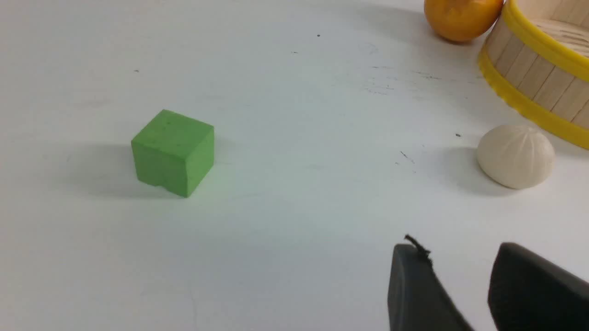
**Question:** Judging by depth only, is the spot at 514,145 nearer to the viewer than the spot at 401,92? Return JSON.
**Answer:** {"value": true}

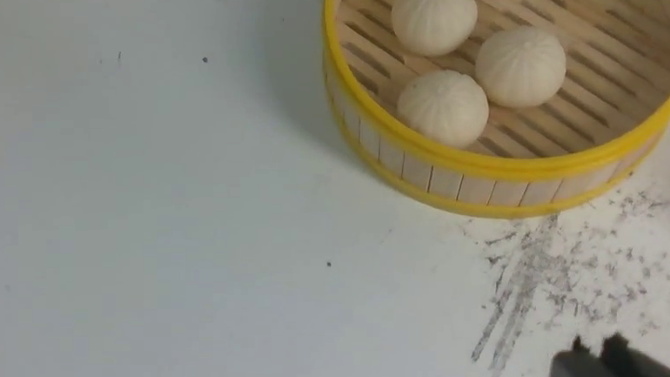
**Question:** Judging by depth only, is the spot at 229,123 nearer to the viewer than the spot at 664,124? Return JSON.
**Answer:** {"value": false}

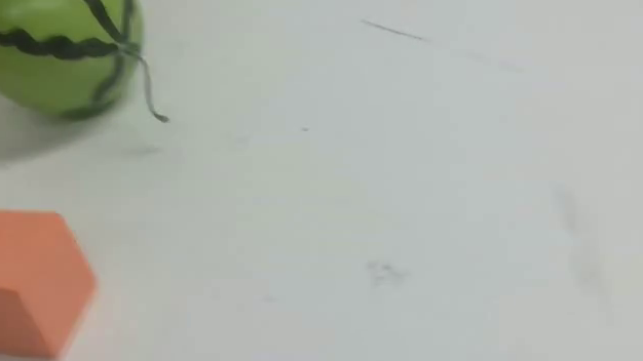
**Question:** Judging by depth only, is the spot at 183,65 nearer to the viewer than the spot at 26,61? Return JSON.
**Answer:** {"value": false}

